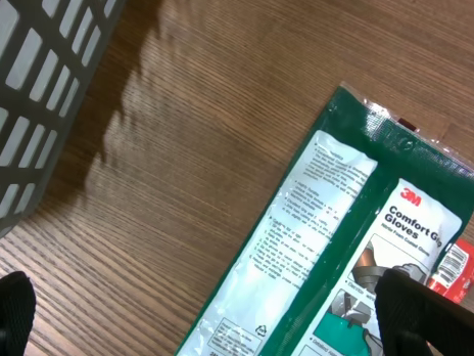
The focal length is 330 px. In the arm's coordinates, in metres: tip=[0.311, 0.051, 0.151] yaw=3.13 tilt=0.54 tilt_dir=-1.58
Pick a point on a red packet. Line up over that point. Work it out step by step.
Red packet: at (464, 262)
Going straight down, the gripper lands at: (205, 234)
Offset right in the picture ≈ 0.198 m
Offset up in the picture ≈ -0.019 m
Picture right, in the arm's axes = (cos(yaw), sin(yaw)) = (cos(3.13), sin(3.13)) = (-1.000, 0.012)
Picture up, in the arm's axes = (-sin(yaw), cos(yaw)) = (-0.012, -1.000)
Move = offset right * picture right + offset up * picture up = 0.198 * (-1.000, 0.012) + (-0.019) * (-0.012, -1.000) = (-0.198, 0.021) m
New position = tip + move = (0.311, 0.051) + (-0.198, 0.021) = (0.113, 0.072) m
Length of the move = sqrt((-0.198)^2 + 0.021^2) = 0.199 m
Already lined up (within 0.02 m)? 0.199 >= 0.02, so no
